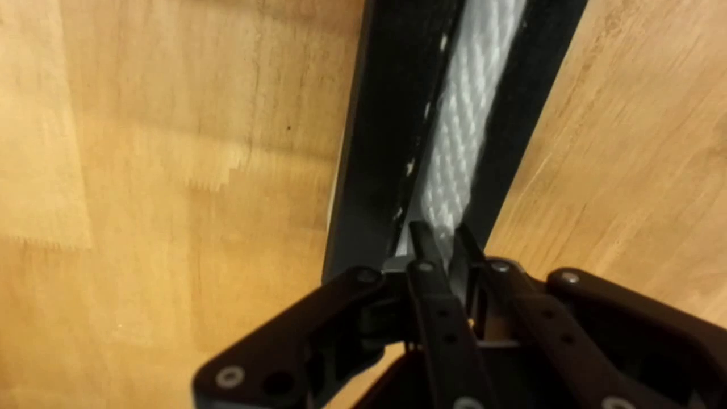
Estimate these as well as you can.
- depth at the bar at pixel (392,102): 128 mm
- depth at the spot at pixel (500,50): 120 mm
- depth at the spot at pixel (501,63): 122 mm
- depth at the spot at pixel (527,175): 218 mm
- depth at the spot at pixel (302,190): 225 mm
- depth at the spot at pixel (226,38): 184 mm
